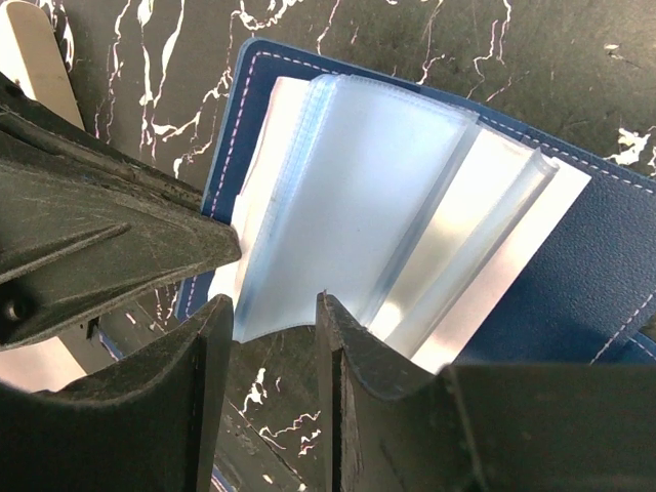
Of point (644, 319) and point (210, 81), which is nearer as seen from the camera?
point (644, 319)

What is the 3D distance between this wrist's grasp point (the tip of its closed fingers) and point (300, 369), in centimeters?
9.4

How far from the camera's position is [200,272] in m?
0.142

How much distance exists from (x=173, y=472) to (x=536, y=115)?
0.465 feet

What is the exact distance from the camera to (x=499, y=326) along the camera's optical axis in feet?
0.527

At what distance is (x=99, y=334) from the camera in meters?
0.352

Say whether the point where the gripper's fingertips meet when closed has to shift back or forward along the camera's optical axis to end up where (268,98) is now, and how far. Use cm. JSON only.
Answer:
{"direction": "back", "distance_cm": 2.7}

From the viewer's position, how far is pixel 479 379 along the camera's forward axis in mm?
34

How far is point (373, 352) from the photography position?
0.093 meters

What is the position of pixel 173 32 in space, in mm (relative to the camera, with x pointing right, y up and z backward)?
(-80, 111, -225)

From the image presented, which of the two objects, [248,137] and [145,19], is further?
[145,19]

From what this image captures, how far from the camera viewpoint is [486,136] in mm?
145

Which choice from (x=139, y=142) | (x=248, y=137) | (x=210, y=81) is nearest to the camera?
(x=248, y=137)

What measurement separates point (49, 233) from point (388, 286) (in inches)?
4.40

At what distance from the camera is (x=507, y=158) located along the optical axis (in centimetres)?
14.3

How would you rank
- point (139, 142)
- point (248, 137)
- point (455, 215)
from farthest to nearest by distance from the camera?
1. point (139, 142)
2. point (455, 215)
3. point (248, 137)

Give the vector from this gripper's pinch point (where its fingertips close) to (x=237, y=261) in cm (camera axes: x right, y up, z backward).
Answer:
(-1.1, 1.4, 0.3)

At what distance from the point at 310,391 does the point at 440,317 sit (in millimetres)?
101

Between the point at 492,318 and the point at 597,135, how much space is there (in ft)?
0.219

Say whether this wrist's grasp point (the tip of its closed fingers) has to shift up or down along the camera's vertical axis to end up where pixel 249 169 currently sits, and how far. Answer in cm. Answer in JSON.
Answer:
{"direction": "up", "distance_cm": 4.2}

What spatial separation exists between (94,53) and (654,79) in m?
0.283

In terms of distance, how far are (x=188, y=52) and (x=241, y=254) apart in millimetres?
136

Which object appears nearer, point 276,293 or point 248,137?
point 248,137

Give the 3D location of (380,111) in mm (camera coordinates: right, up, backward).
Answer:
(14, 37, -124)

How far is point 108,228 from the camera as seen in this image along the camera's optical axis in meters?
0.128

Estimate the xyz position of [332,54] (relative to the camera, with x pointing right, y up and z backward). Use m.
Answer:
(0.002, 0.077, -0.179)

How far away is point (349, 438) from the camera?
0.074 m
